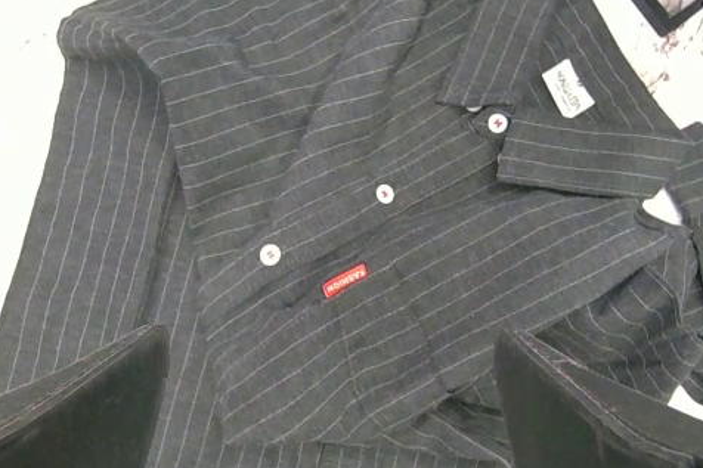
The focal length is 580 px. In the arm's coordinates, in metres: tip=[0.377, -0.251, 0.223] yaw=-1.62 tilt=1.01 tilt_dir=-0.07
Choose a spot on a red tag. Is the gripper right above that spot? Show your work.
Red tag: at (358, 273)
Going straight down, the gripper lands at: (332, 341)
Offset right in the image: about 0.013 m
Offset up in the image: about 0.035 m
Image right, in the arm's axes = (cos(yaw), sin(yaw)) = (cos(-1.62), sin(-1.62)) = (-0.049, -0.999)
Image up, in the arm's axes = (-sin(yaw), cos(yaw)) = (0.999, -0.049)
Move = offset right * image right + offset up * image up = 0.013 * (-0.049, -0.999) + 0.035 * (0.999, -0.049) = (0.034, -0.015) m
New position = tip + move = (0.377, -0.251) + (0.034, -0.015) = (0.411, -0.266) m
Length of the move = sqrt(0.034^2 + (-0.015)^2) = 0.037 m
Lined up (within 0.02 m)? 0.037 >= 0.02, so no
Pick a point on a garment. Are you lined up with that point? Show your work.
Garment: at (269, 133)
Going straight down, the gripper lands at: (332, 341)
Offset right in the image: about -0.038 m
Offset up in the image: about 0.123 m
Image right, in the arm's axes = (cos(yaw), sin(yaw)) = (cos(-1.62), sin(-1.62)) = (-0.049, -0.999)
Image up, in the arm's axes = (-sin(yaw), cos(yaw)) = (0.999, -0.049)
Move = offset right * image right + offset up * image up = -0.038 * (-0.049, -0.999) + 0.123 * (0.999, -0.049) = (0.125, 0.032) m
New position = tip + move = (0.377, -0.251) + (0.125, 0.032) = (0.502, -0.219) m
Length of the move = sqrt(0.125^2 + 0.032^2) = 0.129 m
Lined up (within 0.02 m)? 0.129 >= 0.02, so no
